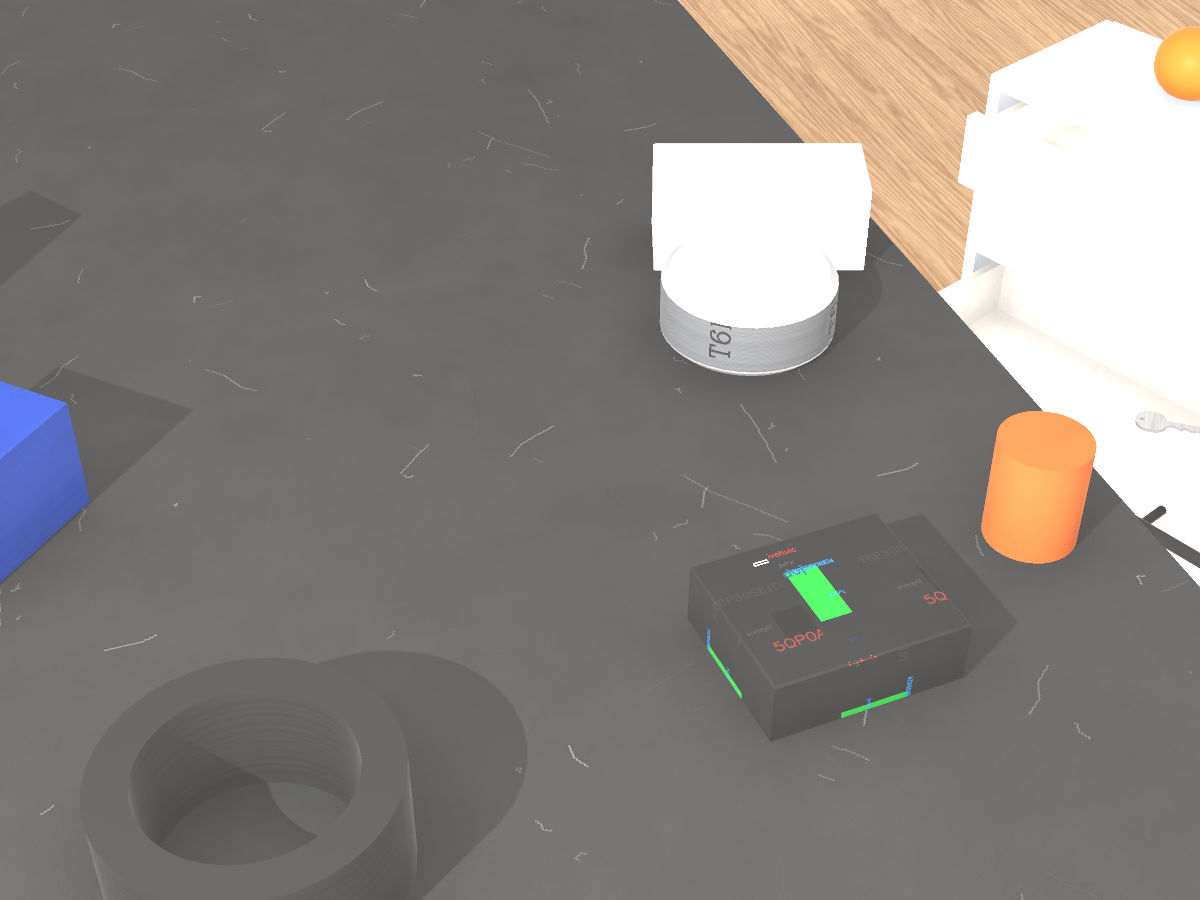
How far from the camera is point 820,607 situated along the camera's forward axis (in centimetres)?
67.8

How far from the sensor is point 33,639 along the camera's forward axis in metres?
0.706

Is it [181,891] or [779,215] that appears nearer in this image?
[181,891]

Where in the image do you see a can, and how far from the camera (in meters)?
(748, 301), 0.831 meters

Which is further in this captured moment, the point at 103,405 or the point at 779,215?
the point at 779,215

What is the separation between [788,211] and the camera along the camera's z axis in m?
0.893

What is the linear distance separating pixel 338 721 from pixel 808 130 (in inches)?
74.73

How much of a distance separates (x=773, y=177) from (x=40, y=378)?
1.210ft

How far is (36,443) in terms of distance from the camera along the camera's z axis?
0.727 meters

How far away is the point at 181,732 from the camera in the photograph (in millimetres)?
615

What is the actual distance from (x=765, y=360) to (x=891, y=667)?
8.31 inches

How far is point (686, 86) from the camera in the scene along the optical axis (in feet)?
3.535

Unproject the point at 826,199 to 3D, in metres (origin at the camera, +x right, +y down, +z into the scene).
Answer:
(0.113, -0.125, 0.889)

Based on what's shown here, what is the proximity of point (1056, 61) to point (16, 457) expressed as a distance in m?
1.152

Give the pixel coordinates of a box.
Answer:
(826, 625)

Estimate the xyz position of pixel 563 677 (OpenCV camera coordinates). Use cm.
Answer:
(-1.4, 8.8, 68.9)

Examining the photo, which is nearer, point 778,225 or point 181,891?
point 181,891

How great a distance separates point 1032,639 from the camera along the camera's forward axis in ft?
2.314

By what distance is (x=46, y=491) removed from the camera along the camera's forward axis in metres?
0.742
